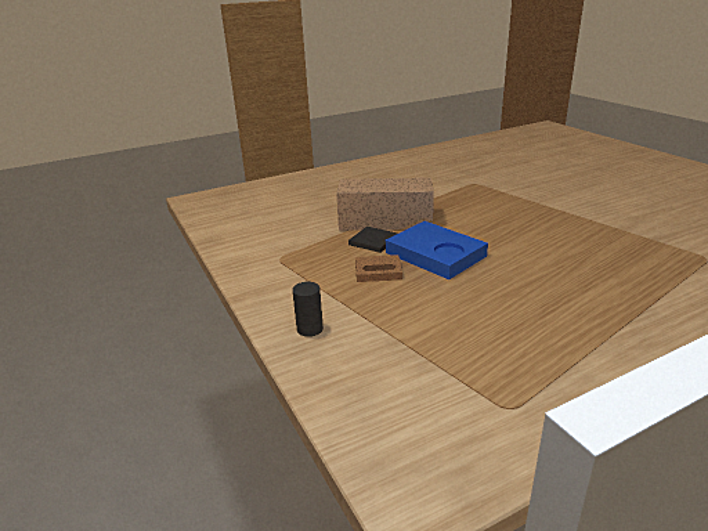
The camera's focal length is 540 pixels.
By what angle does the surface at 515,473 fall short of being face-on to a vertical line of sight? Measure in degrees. 0
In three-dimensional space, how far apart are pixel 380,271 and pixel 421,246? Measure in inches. 3
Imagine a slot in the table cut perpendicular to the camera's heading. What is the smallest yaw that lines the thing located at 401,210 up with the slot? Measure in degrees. 4
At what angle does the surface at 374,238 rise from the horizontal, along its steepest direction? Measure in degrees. 1
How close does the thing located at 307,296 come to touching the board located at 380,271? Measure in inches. 4
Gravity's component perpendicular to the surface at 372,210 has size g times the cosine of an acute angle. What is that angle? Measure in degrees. 90
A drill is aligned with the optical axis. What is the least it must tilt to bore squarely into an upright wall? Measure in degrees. 29
